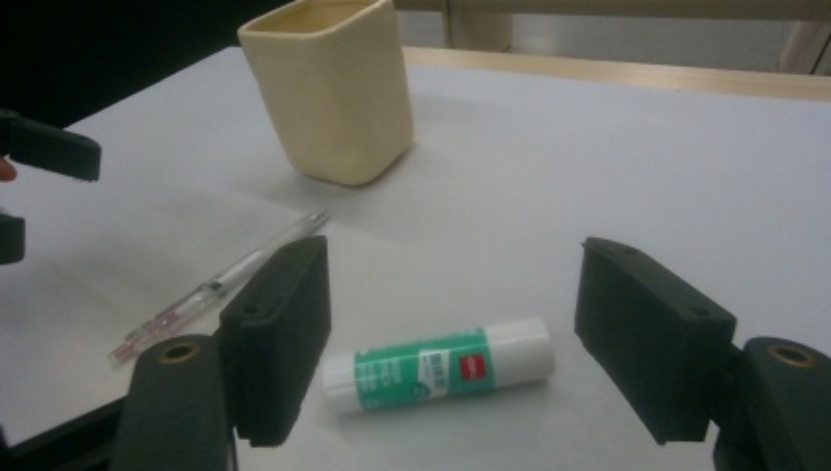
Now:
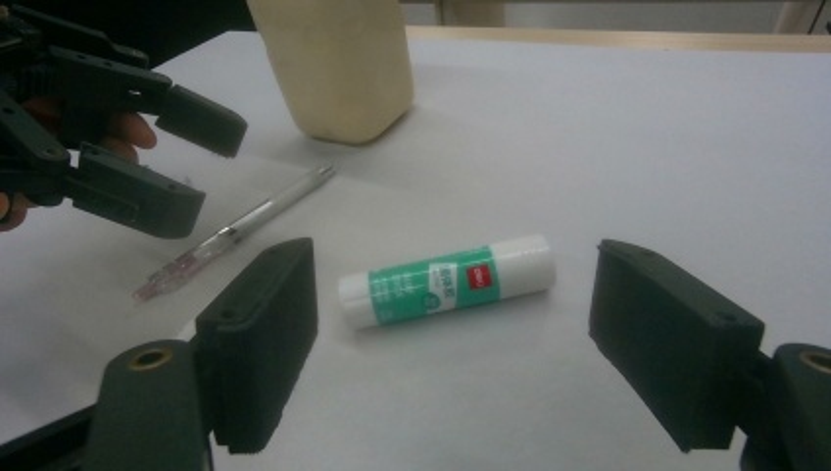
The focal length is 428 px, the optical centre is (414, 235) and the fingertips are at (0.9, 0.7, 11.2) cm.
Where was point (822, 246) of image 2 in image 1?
out of view
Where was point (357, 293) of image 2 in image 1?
[341, 380]
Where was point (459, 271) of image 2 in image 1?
[451, 360]
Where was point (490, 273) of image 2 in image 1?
[485, 363]
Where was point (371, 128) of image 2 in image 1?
[367, 171]
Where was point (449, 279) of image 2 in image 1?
[440, 369]
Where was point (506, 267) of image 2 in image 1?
[502, 355]
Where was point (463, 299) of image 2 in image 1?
[455, 388]
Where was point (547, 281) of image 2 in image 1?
[546, 371]
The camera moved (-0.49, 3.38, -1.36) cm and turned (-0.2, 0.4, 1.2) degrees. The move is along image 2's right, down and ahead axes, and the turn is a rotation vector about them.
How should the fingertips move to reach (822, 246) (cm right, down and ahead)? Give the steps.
Match in image 1: out of view, so can't triangulate
Depth ≈ 19.3 cm
Right of the camera ≈ 18.6 cm
Down from the camera ≈ 0.5 cm
From the fingertips = (right, down, depth) − fingertips = (18.6, 0.5, 19.3) − (0.9, 0.7, 11.2) = (17.7, -0.2, 8.1) cm
Between the fingers? no
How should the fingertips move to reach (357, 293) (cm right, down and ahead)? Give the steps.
Match in image 1: (341, 380)
Lens distortion: small
Corrected for the turn = (341, 380) rotated by (0.2, -0.4, -1.2) degrees = (341, 380)
Disparity in y = 380 − 293 = 87 px
Pixels from centre = 380 − 235 = 145 px
Depth = (focal length × move down − pixels from centre × move ahead) ÷ disparity = (428 × 3.38 − 145 × (-1.36)) ÷ 87 = (1446.64 − (-197.2)) ÷ 87 = 1643.84 ÷ 87 = 18.9 cm
Right of the camera = (x − centre x) × depth ÷ focal length = (357 − 414) × 18.9 ÷ 428 = -2.5 cm
Down from the camera = (y − centre y) × depth ÷ focal length = (293 − 235) × 18.9 ÷ 428 = 2.6 cm
From the fingertips = (right, down, depth) − fingertips = (-2.5, 2.6, 18.9) − (0.9, 0.7, 11.2) = (-3.4, 1.9, 7.7) cm
Between the fingers? no
